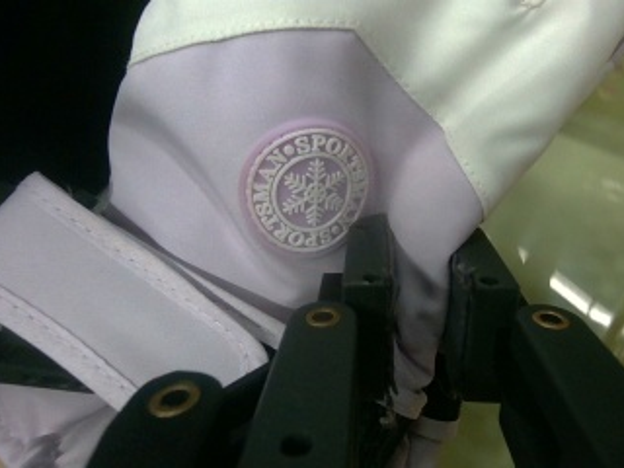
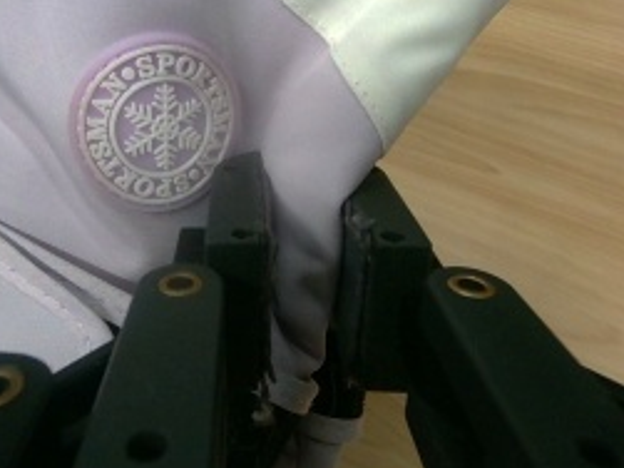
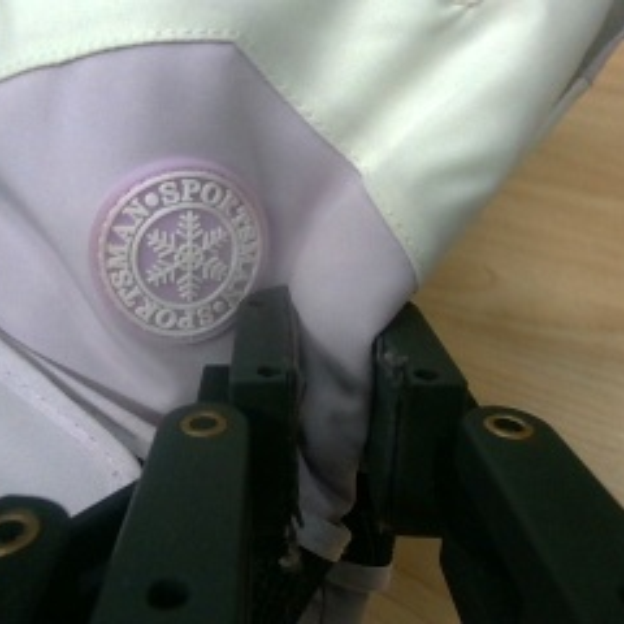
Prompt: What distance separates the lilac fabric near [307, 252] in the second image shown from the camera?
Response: 9.1 cm.

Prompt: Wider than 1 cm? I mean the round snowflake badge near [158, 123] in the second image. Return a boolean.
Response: True

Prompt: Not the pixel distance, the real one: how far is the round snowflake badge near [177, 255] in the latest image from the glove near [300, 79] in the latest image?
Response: 3.1 cm.

